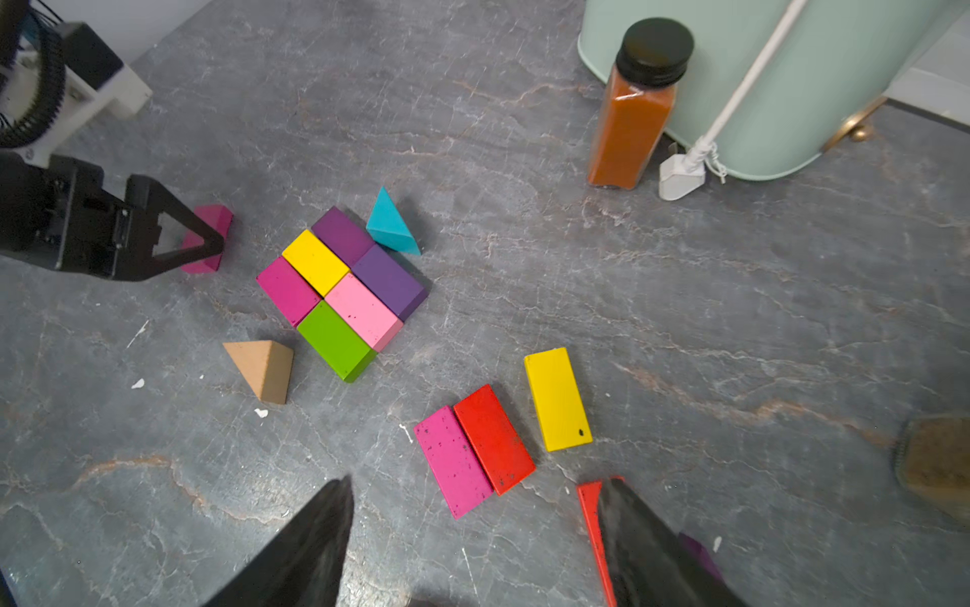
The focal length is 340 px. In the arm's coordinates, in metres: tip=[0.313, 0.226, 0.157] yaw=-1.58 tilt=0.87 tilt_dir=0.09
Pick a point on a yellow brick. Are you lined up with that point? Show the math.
Yellow brick: pixel (561, 412)
Spot straight below the gripper: (500, 476)
Error right in the image ≈ 0.041 m
Error up in the image ≈ 0.036 m
Image right, in the arm's axes = (cos(yaw), sin(yaw)) = (cos(-1.58), sin(-1.58)) = (-0.009, -1.000)
Image up, in the arm's axes = (-sin(yaw), cos(yaw)) = (1.000, -0.009)
Move = error right × image right + error up × image up = 0.041 × (-0.009, -1.000) + 0.036 × (1.000, -0.009) = (0.036, -0.041) m
Goal = tip + move = (0.313, 0.226) + (0.036, -0.041) = (0.349, 0.185) m
Distance to move = √(0.036² + (-0.041)²) = 0.055 m
Lined up (within 0.02 m)? 0.055 ≥ 0.02, so no
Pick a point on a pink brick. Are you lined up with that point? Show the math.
Pink brick: pixel (281, 281)
Spot straight below the gripper: (500, 476)
Error right in the image ≈ -0.181 m
Error up in the image ≈ 0.134 m
Image right, in the arm's axes = (cos(yaw), sin(yaw)) = (cos(-1.58), sin(-1.58)) = (-0.009, -1.000)
Image up, in the arm's axes = (-sin(yaw), cos(yaw)) = (1.000, -0.009)
Move = error right × image right + error up × image up = -0.181 × (-0.009, -1.000) + 0.134 × (1.000, -0.009) = (0.136, 0.180) m
Goal = tip + move = (0.313, 0.226) + (0.136, 0.180) = (0.449, 0.406) m
Distance to move = √(0.136² + 0.180²) = 0.226 m
Lined up (within 0.02 m)? 0.226 ≥ 0.02, so no
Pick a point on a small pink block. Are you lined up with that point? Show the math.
Small pink block: pixel (459, 475)
Spot straight below the gripper: (500, 476)
Error right in the image ≈ -0.027 m
Error up in the image ≈ 0.000 m
Image right, in the arm's axes = (cos(yaw), sin(yaw)) = (cos(-1.58), sin(-1.58)) = (-0.009, -1.000)
Image up, in the arm's axes = (-sin(yaw), cos(yaw)) = (1.000, -0.009)
Move = error right × image right + error up × image up = -0.027 × (-0.009, -1.000) + 0.000 × (1.000, -0.009) = (0.000, 0.027) m
Goal = tip + move = (0.313, 0.226) + (0.000, 0.027) = (0.313, 0.253) m
Distance to move = √(0.000² + 0.027²) = 0.027 m
Lined up (within 0.02 m)? 0.027 ≥ 0.02, so no
